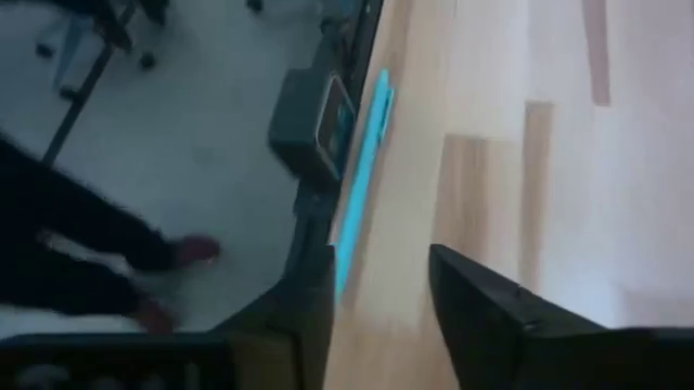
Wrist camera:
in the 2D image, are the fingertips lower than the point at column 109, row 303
No
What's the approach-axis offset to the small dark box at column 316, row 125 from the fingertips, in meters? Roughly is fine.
Approx. 0.07 m
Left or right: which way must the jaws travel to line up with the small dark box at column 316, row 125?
Left
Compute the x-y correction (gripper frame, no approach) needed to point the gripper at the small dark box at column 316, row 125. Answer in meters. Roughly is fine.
0.02 m left, 0.03 m up
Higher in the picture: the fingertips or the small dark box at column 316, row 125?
The small dark box at column 316, row 125
